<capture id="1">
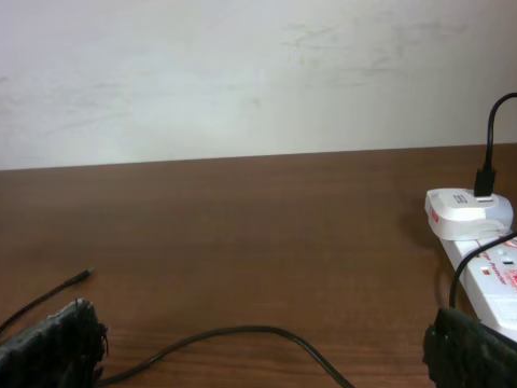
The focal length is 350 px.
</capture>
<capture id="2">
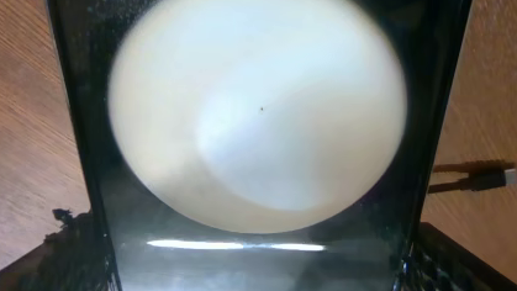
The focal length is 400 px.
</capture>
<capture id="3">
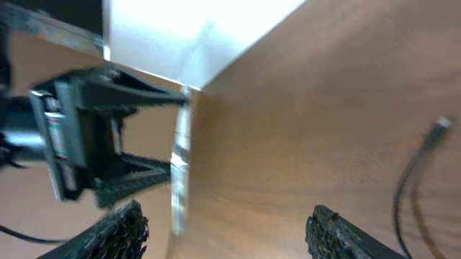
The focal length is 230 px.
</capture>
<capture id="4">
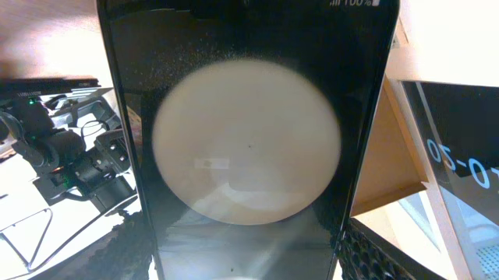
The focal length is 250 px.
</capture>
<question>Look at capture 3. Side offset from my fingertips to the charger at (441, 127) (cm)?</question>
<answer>20.1 to the right</answer>
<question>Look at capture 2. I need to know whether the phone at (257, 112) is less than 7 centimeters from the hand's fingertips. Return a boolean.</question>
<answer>True</answer>
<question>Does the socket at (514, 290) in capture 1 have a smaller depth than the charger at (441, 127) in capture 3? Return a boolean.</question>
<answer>False</answer>
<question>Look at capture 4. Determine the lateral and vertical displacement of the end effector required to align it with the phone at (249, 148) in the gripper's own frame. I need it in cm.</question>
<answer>0.1 to the right, 3.7 up</answer>
